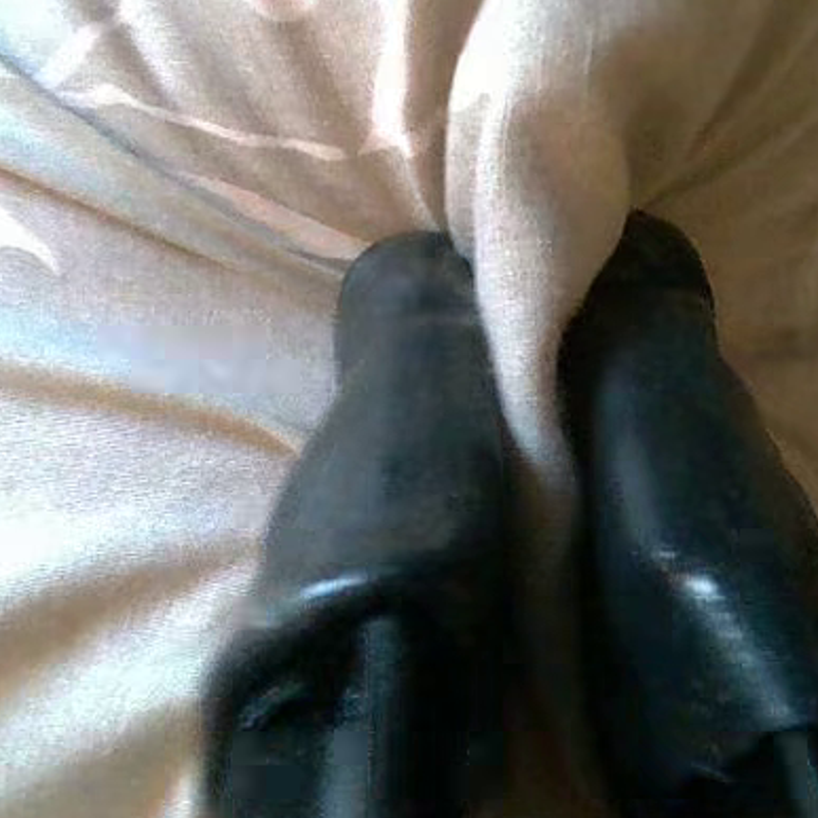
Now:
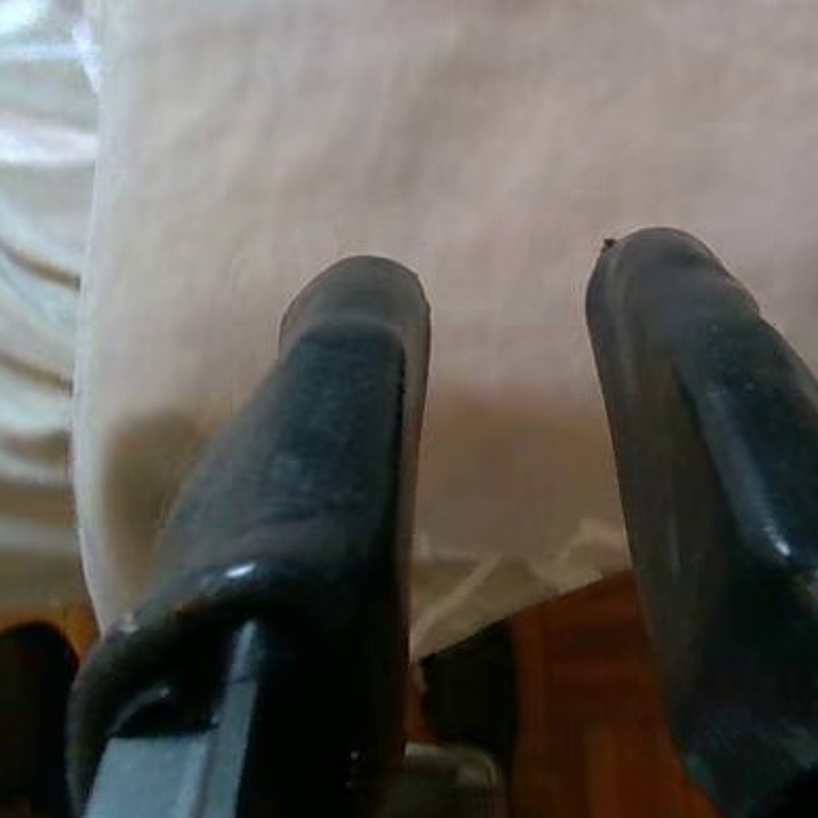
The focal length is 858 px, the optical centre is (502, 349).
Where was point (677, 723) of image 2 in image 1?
on the gripper
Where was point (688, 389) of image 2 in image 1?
on the gripper
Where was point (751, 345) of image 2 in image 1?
on the gripper
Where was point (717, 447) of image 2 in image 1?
on the gripper
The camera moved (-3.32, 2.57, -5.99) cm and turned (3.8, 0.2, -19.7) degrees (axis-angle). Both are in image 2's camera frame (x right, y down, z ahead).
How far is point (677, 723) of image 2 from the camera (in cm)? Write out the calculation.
In image 1: it moves with the camera, so can't triangulate
Depth ≈ 7.4 cm
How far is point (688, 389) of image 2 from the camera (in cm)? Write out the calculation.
In image 1: it moves with the camera, so can't triangulate
Depth ≈ 6.7 cm
